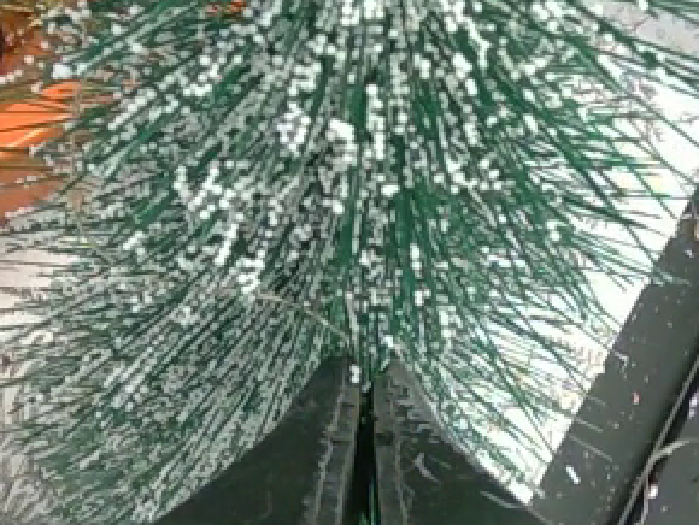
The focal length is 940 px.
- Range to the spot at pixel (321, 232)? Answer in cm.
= 14.3
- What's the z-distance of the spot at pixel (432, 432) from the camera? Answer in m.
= 0.109
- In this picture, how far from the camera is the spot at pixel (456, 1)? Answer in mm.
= 123
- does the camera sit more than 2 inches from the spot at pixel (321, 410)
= yep
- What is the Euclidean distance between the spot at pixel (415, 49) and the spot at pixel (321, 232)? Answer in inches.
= 1.3
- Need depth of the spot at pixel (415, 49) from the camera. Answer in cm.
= 12.6
